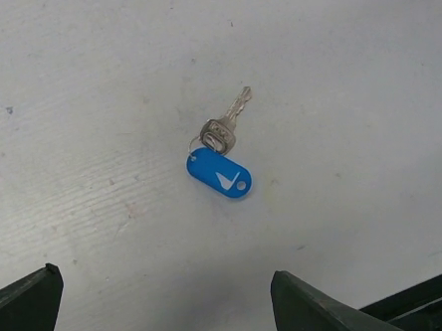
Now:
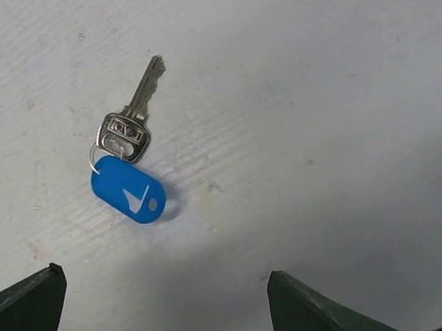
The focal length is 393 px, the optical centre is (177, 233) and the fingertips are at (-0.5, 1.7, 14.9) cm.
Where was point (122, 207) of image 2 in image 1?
[214, 184]
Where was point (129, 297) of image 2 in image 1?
[200, 255]
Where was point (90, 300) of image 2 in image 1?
[168, 254]
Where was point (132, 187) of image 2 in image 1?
[225, 171]
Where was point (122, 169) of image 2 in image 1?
[216, 158]
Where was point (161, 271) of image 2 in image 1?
[229, 237]
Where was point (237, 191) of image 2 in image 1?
[291, 187]
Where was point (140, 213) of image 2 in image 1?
[230, 190]
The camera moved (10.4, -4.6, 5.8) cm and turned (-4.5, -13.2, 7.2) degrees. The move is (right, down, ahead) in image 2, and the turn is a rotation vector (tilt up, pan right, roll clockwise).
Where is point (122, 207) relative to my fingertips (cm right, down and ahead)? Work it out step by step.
Match in image 1: (214, 184)
Lens distortion: small
With the camera's turn undone = (214, 184) rotated by (4.5, 13.2, -7.2) degrees = (301, 139)
Shift in x = 301 - 122 = 179 px
Pixels from centre = 301 - 177 = 124 px
Depth = (focal length * move right - pixels from centre * move ahead) / shift = (393 * 10.4 - 124 * 5.8) / 179 = (4087.2 - 719.2) / 179 = 3368 / 179 = 18.8 cm
Right of the camera = (x - centre x) * depth / focal length = (122 - 177) * 18.8 / 393 = -2.6 cm
Down from the camera = (y - centre y) * depth / focal length = (207 - 233) * 18.8 / 393 = -1.2 cm
Offset = (right, down, depth) - fingertips = (-2.6, -1.2, 18.8) - (-0.5, 1.7, 14.9) = (-2.1, -2.9, 3.9) cm
Between the fingers? no
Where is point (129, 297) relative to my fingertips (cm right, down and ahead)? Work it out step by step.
Match in image 1: (200, 255)
Lens distortion: small
With the camera's turn undone = (200, 255) rotated by (4.5, 13.2, -7.2) degrees = (294, 215)
Shift in x = 294 - 129 = 165 px
Pixels from centre = 294 - 177 = 117 px
Depth = (focal length * move right - pixels from centre * move ahead) / shift = (393 * 10.4 - 117 * 5.8) / 165 = (4087.2 - 678.6) / 165 = 3408.6 / 165 = 20.7 cm
Right of the camera = (x - centre x) * depth / focal length = (129 - 177) * 20.7 / 393 = -2.5 cm
Down from the camera = (y - centre y) * depth / focal length = (297 - 233) * 20.7 / 393 = 3.4 cm
Offset = (right, down, depth) - fingertips = (-2.5, 3.4, 20.7) - (-0.5, 1.7, 14.9) = (-2.0, 1.7, 5.8) cm
Between the fingers? no
